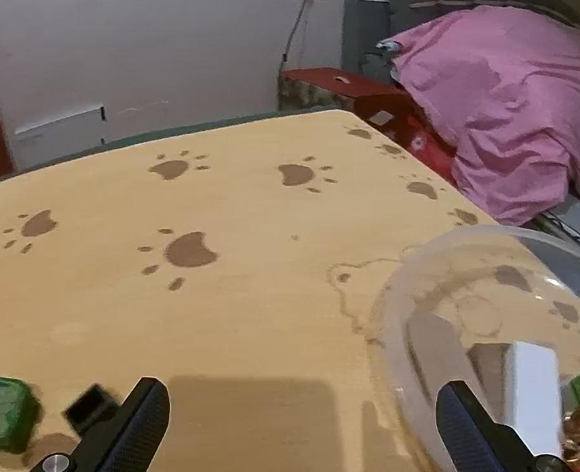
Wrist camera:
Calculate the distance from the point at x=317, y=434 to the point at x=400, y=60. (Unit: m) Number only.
1.568
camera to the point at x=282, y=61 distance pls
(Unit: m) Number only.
1.651
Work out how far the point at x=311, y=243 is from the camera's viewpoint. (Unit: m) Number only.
0.304
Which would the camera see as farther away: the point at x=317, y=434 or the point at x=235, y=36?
point at x=235, y=36
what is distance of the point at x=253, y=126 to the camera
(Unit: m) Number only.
0.483
